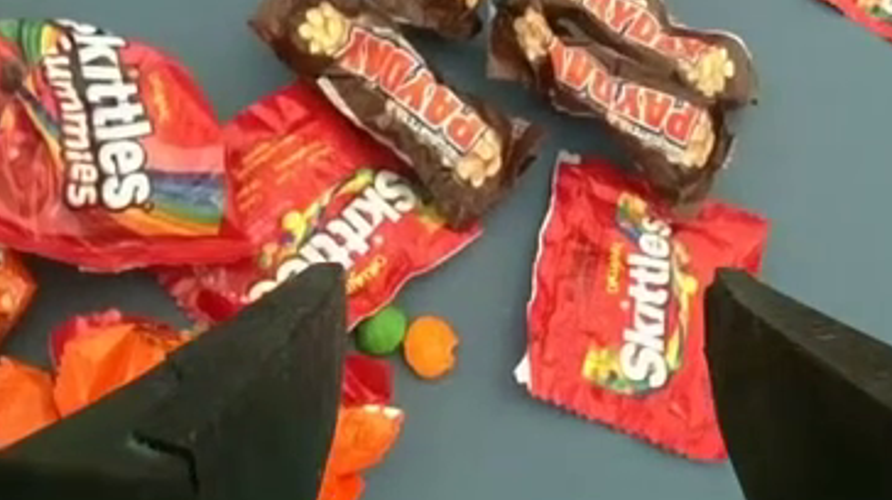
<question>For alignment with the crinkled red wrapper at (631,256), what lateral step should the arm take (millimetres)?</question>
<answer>43 mm to the right</answer>
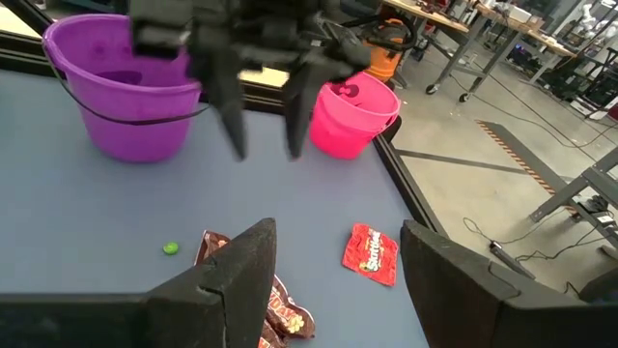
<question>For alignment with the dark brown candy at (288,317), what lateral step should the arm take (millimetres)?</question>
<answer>34 mm to the left</answer>
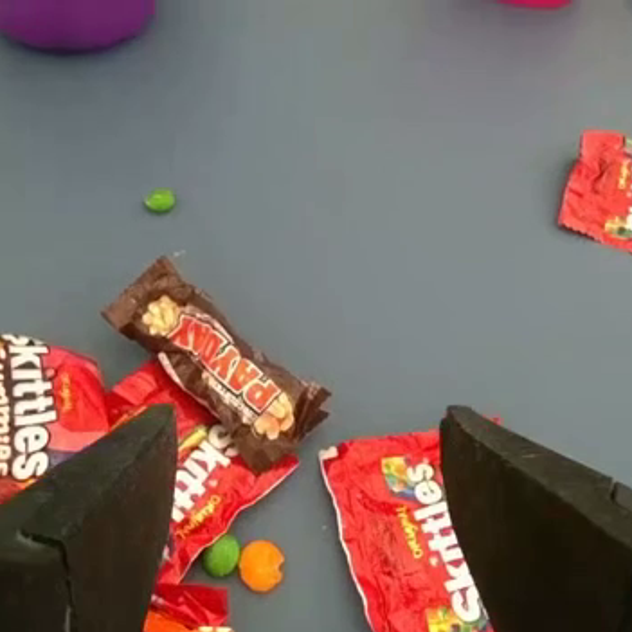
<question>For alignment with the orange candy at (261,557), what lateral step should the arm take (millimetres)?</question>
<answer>10 mm to the left</answer>
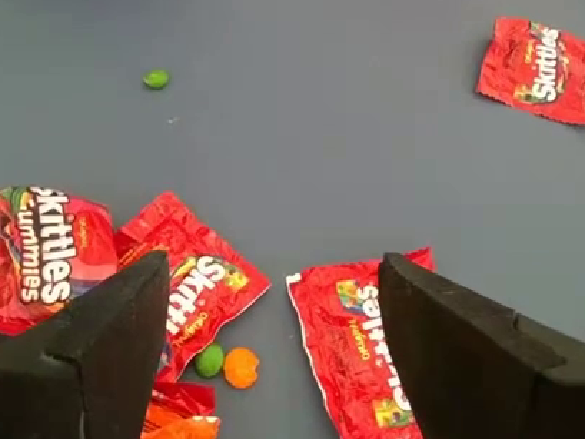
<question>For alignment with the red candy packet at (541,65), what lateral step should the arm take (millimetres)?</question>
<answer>191 mm to the right</answer>
